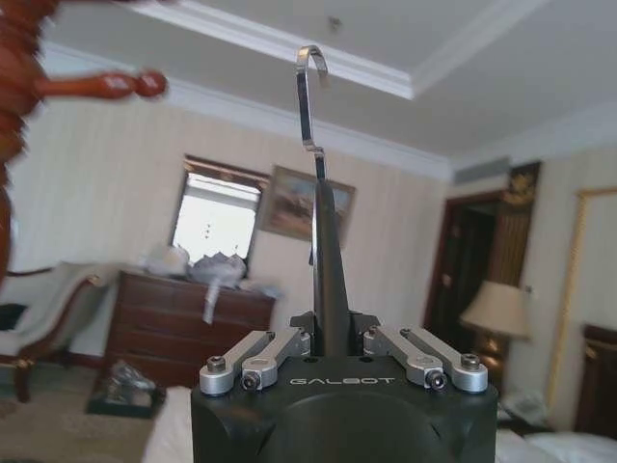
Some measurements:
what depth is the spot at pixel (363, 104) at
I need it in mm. 3020mm.
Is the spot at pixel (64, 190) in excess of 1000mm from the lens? Yep.
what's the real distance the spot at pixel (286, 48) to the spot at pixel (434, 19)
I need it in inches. 37.3in.
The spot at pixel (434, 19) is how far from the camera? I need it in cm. 205.3cm.
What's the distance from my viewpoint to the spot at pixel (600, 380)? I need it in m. 1.983m.
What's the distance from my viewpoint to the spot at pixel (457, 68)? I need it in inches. 88.7in.
